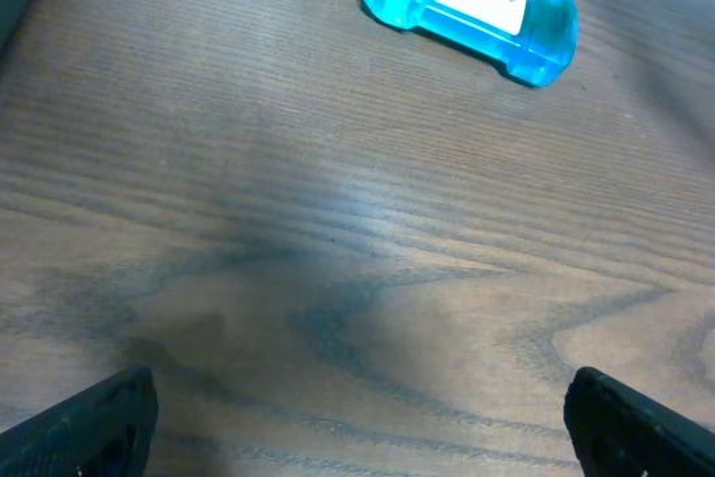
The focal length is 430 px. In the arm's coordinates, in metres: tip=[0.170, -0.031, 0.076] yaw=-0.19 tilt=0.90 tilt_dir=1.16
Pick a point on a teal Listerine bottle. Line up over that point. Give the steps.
Teal Listerine bottle: at (521, 32)
Where the gripper would land: (295, 408)
Gap right in the picture ≈ 0.113 m
Gap up in the picture ≈ 0.206 m
Picture right, in the arm's axes = (cos(yaw), sin(yaw)) = (cos(-0.19), sin(-0.19)) = (0.982, -0.189)
Picture up, in the arm's axes = (-sin(yaw), cos(yaw)) = (0.189, 0.982)
Move = gap right · picture right + gap up · picture up = 0.113 · (0.982, -0.189) + 0.206 · (0.189, 0.982) = (0.150, 0.181) m
Target = tip + move = (0.170, -0.031) + (0.150, 0.181) = (0.320, 0.150) m
Distance to move = √(0.150² + 0.181²) = 0.235 m
Lined up already (within 0.02 m)? 0.235 ≥ 0.02, so no
